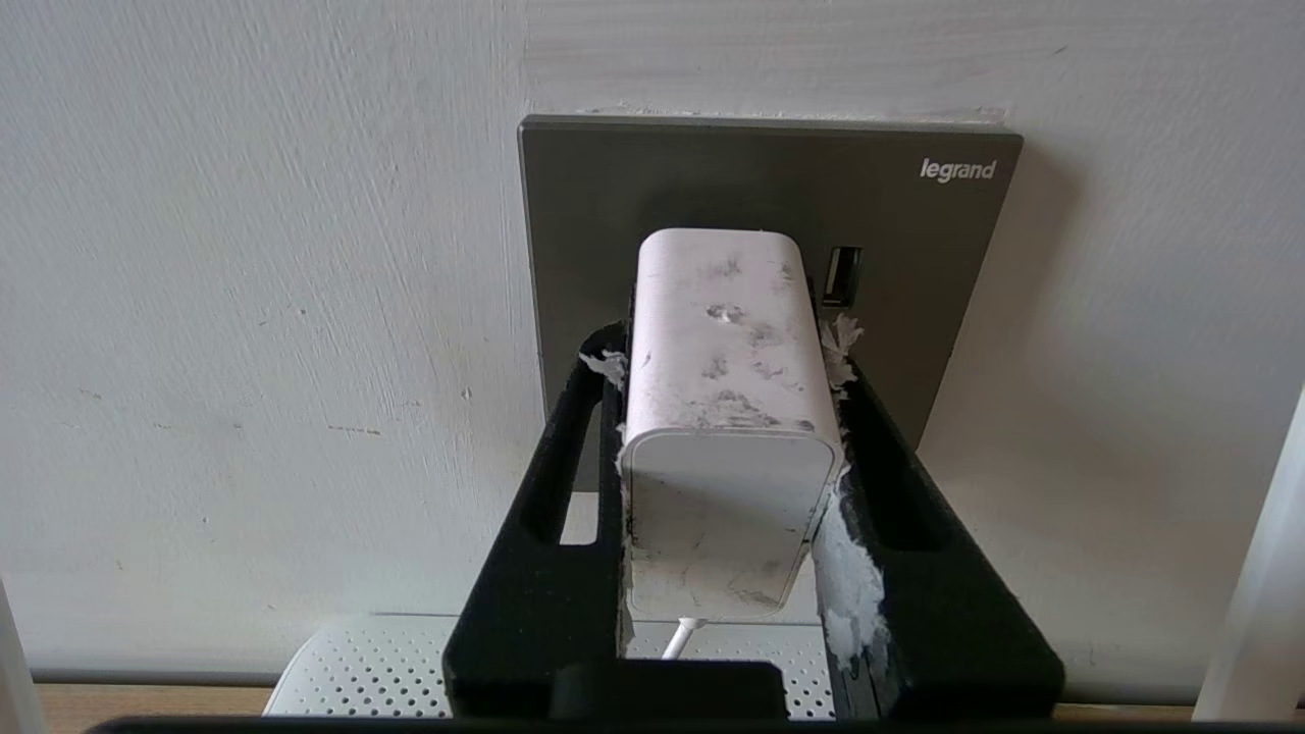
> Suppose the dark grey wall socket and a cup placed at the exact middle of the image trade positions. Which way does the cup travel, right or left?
right
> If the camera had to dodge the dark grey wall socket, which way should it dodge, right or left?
left
